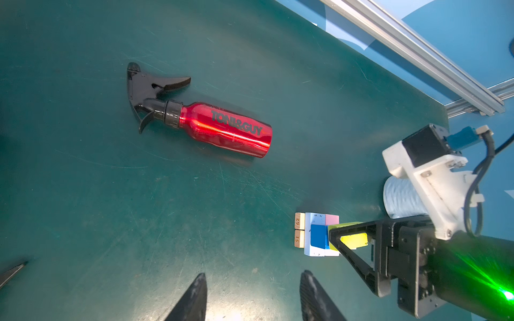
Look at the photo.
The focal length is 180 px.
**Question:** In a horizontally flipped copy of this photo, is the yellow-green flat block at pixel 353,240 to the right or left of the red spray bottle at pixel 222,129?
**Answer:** Left.

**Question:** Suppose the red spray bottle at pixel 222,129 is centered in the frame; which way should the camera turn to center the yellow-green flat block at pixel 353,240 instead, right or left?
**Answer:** Right.

